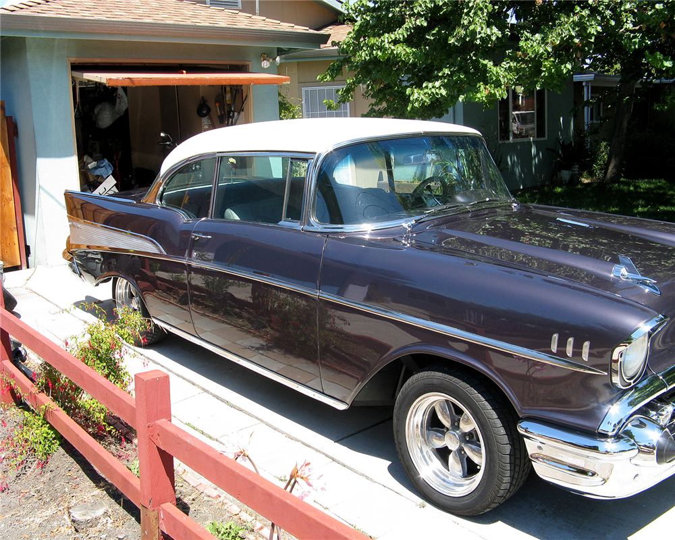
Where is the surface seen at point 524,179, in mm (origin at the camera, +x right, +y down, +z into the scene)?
(4553, -2215, 14742)

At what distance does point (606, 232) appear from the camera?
3.59 metres

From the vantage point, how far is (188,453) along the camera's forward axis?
7.52 ft

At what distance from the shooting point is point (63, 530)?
2973 mm

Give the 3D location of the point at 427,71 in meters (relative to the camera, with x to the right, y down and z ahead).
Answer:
(1.31, -2.89, 8.77)

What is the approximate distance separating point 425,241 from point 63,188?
6575mm

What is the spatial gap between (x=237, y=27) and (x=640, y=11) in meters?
5.53

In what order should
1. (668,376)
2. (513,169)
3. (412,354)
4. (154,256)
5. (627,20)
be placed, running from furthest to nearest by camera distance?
(513,169) > (627,20) > (154,256) > (412,354) > (668,376)

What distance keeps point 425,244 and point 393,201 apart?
0.50m

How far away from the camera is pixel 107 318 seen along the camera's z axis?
20.4ft

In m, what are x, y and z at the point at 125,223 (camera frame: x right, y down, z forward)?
(-1.77, -0.39, 5.06)

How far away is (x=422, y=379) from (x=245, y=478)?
1182 millimetres

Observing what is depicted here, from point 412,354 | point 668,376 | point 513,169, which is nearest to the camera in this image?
point 668,376

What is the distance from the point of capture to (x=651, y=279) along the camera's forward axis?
278cm

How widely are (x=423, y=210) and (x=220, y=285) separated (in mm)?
1437

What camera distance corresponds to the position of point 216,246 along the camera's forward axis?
4098mm

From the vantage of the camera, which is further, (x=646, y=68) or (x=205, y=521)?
(x=646, y=68)

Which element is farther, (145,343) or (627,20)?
(627,20)

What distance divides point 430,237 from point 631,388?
4.18 feet

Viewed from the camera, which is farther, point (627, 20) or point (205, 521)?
point (627, 20)

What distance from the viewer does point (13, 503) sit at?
10.5 ft

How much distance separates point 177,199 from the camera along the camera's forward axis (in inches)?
186

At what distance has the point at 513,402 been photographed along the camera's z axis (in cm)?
262
